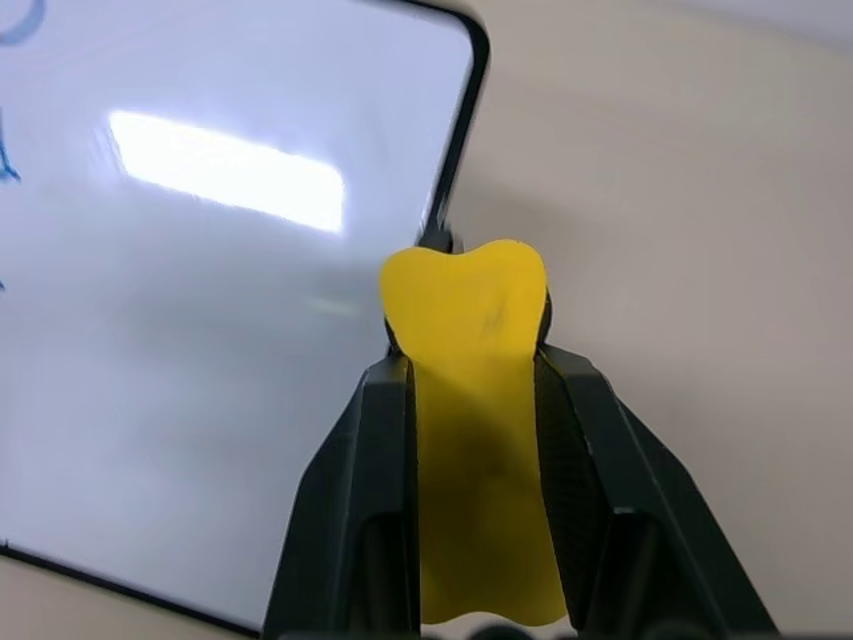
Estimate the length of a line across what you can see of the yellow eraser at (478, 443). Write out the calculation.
Real size ≈ 6.4 cm
Endpoints: (460, 253), (495, 614)
Size in the image = √((495 − 460)² + (614 − 253)²) = 363 px
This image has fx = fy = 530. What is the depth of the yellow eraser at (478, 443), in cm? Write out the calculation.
Distance from the camera = focal length × real size ÷ size in the image = 530 × 6.4 ÷ 363 = 9.3 cm
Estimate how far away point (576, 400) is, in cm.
7.6
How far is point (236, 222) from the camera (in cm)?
15.6
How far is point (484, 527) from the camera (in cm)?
9.3
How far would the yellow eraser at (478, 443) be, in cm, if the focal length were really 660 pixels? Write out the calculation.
Distance from the camera = focal length × real size ÷ size in the image = 660 × 6.4 ÷ 363 = 11.6 cm
